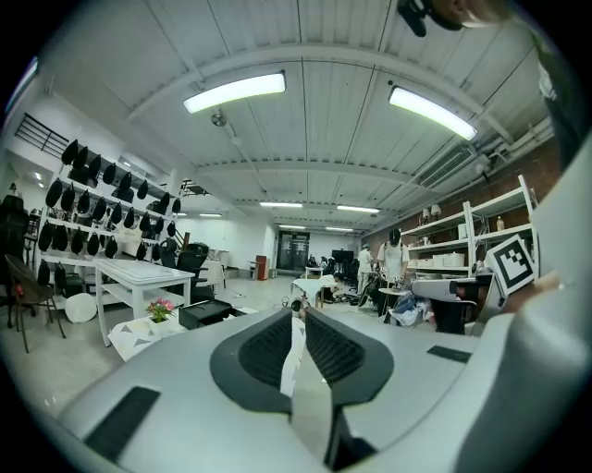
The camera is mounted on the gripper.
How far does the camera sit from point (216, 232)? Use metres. ~5.056 metres
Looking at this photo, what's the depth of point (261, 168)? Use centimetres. ~260.6 centimetres
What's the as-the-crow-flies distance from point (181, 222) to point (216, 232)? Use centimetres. ~195.8 centimetres
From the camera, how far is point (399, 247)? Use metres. ~1.955 metres
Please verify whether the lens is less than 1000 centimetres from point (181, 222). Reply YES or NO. YES
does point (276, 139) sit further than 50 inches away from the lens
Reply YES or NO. YES
